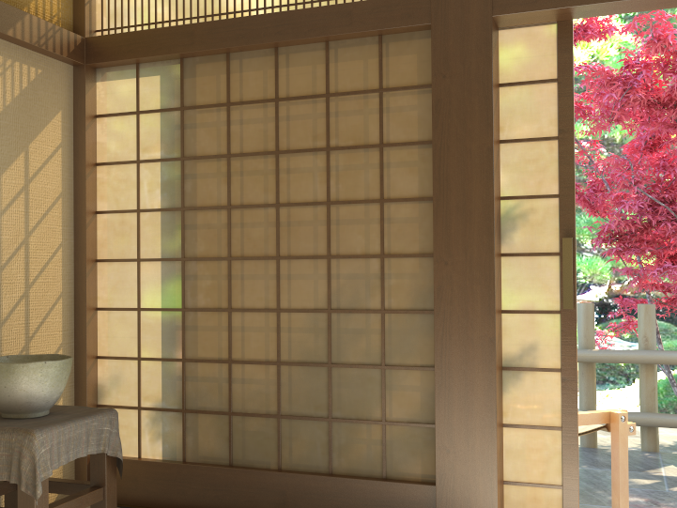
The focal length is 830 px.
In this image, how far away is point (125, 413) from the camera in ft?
13.7

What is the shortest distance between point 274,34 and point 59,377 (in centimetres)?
183

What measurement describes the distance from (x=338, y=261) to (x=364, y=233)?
180 millimetres

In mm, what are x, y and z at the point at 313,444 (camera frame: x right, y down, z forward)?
(-119, 886, 3861)

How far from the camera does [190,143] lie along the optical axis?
4.10 metres

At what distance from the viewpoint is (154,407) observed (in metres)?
4.13

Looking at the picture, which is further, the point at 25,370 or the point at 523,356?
the point at 523,356

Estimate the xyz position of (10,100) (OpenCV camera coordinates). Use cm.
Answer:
(-151, -71, 377)

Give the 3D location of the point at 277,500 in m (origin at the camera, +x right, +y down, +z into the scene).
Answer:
(-0.28, 1.15, 3.86)

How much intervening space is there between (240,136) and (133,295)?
98 cm

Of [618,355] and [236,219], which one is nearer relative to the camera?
[236,219]

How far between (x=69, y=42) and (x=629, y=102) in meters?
3.77

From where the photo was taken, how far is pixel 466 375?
3.55 m

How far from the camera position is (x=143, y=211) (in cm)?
417

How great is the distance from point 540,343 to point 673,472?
7.37 ft

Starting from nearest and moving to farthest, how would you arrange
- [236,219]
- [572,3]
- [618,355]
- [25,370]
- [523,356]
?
[25,370] → [572,3] → [523,356] → [236,219] → [618,355]

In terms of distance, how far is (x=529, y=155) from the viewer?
3.69 m

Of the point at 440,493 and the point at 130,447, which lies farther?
the point at 130,447

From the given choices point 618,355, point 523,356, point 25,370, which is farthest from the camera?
point 618,355

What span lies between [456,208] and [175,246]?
1.43 meters

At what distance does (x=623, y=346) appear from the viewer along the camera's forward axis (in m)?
9.37

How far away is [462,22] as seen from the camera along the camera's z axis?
141 inches

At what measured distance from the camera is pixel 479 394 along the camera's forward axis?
11.6 feet
